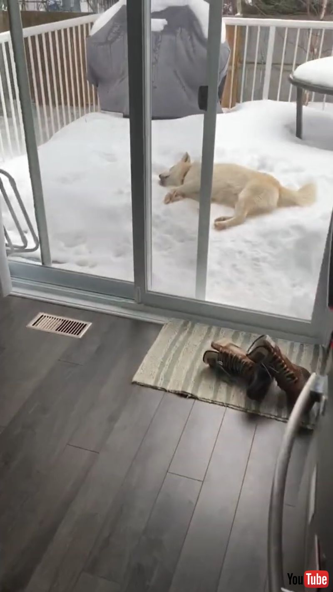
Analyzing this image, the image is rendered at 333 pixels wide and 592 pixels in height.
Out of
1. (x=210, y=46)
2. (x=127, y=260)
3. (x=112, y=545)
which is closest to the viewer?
(x=112, y=545)

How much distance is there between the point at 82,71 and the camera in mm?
2131

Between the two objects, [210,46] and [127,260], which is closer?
[210,46]

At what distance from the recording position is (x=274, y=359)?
5.82ft

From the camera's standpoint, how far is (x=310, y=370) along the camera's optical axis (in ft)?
6.40

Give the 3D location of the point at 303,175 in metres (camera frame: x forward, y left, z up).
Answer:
(2.83, -0.77, 0.68)

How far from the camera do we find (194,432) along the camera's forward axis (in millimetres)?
1686

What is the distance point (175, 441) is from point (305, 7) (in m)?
1.78

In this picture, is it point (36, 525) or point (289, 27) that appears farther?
point (289, 27)

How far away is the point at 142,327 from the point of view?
219 centimetres

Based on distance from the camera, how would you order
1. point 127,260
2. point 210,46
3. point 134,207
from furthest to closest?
1. point 127,260
2. point 134,207
3. point 210,46

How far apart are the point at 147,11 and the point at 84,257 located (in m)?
1.17

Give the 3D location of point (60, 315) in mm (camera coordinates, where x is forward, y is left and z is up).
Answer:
(2258, 476, -87)

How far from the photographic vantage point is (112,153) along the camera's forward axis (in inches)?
97.4

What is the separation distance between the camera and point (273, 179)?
277 centimetres

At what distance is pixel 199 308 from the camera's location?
223 cm

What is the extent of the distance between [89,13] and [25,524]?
184 centimetres

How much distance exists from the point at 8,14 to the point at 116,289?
3.97 feet

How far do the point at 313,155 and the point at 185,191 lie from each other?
0.97 m

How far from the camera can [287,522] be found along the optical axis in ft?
3.30

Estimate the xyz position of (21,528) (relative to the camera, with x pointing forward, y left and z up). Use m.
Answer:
(1.38, 0.40, -0.64)

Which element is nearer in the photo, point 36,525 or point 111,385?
point 36,525

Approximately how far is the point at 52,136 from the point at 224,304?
3.90ft
